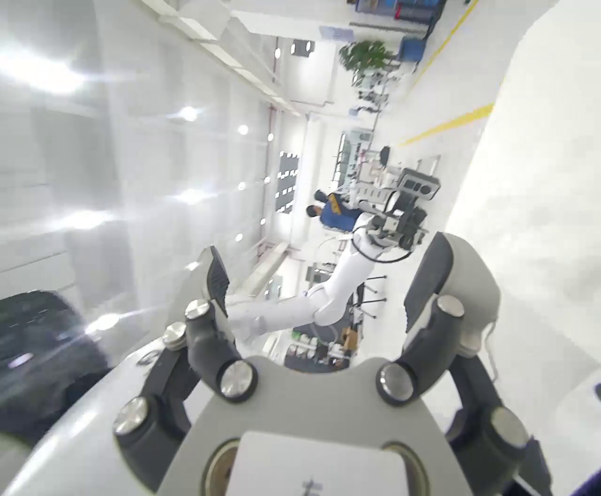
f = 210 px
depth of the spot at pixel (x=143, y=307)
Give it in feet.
14.4 feet.

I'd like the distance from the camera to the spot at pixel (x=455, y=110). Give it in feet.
8.0 feet.

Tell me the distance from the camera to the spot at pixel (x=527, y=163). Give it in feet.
1.4 feet.

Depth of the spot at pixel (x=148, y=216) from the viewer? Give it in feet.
13.6 feet.

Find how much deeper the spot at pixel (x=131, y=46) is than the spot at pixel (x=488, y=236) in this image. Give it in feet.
9.4 feet.

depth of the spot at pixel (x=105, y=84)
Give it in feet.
10.4 feet.

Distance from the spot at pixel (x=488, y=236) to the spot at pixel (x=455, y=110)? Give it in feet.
8.8 feet.

